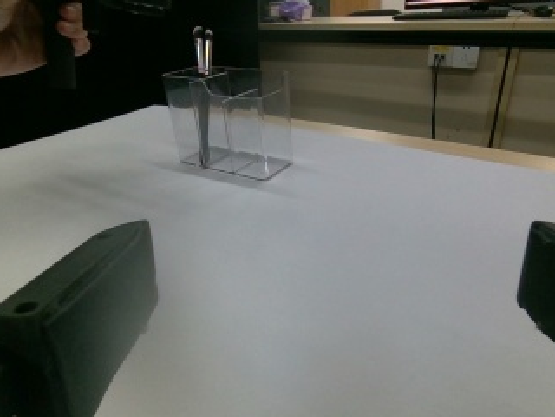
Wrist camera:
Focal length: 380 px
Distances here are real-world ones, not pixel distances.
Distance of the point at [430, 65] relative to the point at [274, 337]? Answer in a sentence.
distance from the point at [274, 337] to the point at [430, 65] is roughly 138.9cm

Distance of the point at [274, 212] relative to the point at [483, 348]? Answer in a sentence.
distance from the point at [483, 348] to the point at [274, 212] is roughly 19.5cm

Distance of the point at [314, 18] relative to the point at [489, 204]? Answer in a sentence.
distance from the point at [489, 204] to the point at [314, 18] is roughly 176.9cm

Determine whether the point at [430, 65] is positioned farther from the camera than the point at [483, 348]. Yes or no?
Yes

